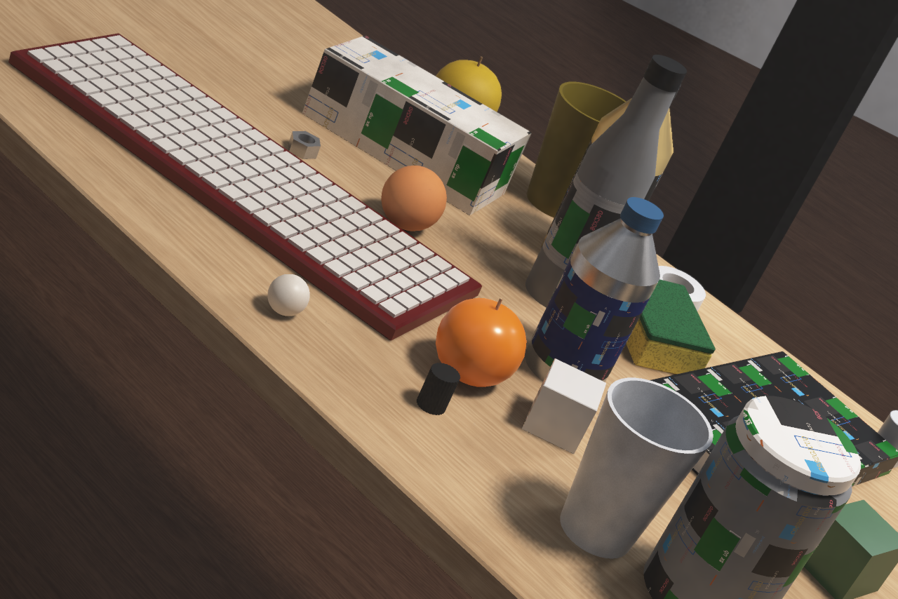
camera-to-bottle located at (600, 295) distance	44 in.
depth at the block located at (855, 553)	41 in.
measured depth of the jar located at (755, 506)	35 in.
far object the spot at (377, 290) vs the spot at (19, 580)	The spot at (19, 580).
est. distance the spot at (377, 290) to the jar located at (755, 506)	15 in.
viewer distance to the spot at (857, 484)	47 in.
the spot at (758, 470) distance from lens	35 in.
